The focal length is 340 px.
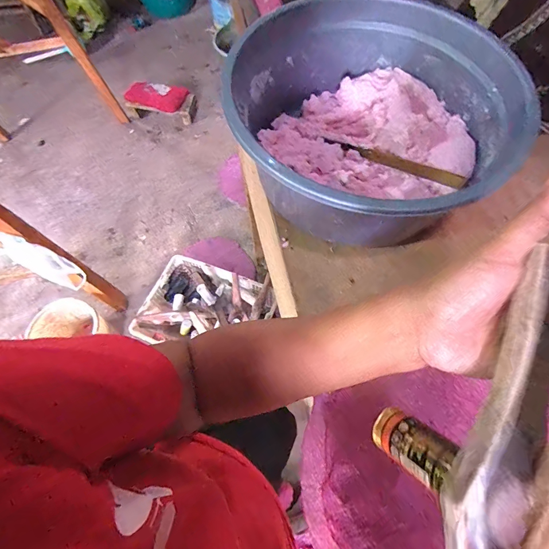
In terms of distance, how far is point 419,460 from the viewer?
0.726 ft

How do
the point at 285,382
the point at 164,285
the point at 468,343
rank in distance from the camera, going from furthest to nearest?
the point at 164,285
the point at 285,382
the point at 468,343

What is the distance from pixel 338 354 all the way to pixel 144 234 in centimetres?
160.3

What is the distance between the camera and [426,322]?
0.214m

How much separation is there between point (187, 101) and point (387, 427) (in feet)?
6.902

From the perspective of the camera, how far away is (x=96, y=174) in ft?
6.137

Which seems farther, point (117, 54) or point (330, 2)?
point (117, 54)

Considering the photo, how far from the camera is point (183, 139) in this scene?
1.989m

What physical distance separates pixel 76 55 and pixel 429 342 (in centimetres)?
249.0

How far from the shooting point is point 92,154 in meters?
1.957

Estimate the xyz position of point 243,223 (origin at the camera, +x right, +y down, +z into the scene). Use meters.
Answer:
(-0.150, -0.252, 1.650)

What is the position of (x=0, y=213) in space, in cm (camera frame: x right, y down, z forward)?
(-70.4, -15.8, 88.4)

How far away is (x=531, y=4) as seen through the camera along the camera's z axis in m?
0.575

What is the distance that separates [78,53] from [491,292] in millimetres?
2438

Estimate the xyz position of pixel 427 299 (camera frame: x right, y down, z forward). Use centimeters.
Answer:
(9.7, 1.6, 21.0)

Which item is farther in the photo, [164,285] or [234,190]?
[234,190]

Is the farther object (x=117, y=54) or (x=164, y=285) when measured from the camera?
(x=117, y=54)

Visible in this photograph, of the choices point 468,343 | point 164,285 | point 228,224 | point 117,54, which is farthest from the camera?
point 117,54

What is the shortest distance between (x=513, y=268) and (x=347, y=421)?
0.991 feet

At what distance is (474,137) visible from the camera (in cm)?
50.9

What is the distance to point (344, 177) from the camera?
1.352 ft

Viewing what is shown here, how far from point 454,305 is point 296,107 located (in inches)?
22.01

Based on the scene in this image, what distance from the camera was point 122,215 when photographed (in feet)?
5.593
